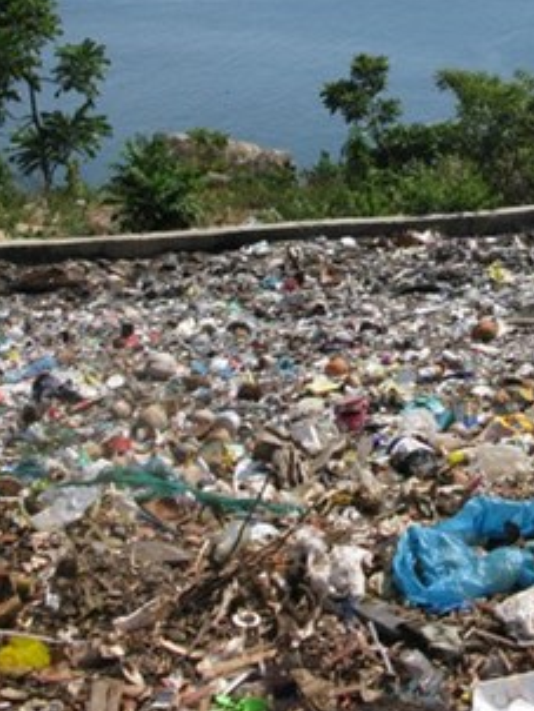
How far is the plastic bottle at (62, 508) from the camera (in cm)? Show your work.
Edge pixels: (32, 516), (100, 499)
Real size ≈ 22.3 cm
Size in pixels = sqrt((100 - 32)^2 + (516 - 499)^2) = 70 px
Focal length ≈ 1240 px
Depth = focal length * real size / size in pixels = 1240 * 22.3 / 70 = 395.0 cm
